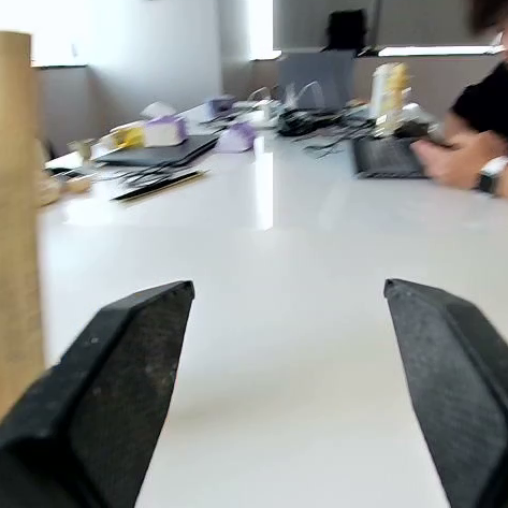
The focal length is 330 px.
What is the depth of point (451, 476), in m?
0.065
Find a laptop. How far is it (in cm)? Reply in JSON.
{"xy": [117, 158], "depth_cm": 71.4}
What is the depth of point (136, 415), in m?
0.068
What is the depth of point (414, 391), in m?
0.083
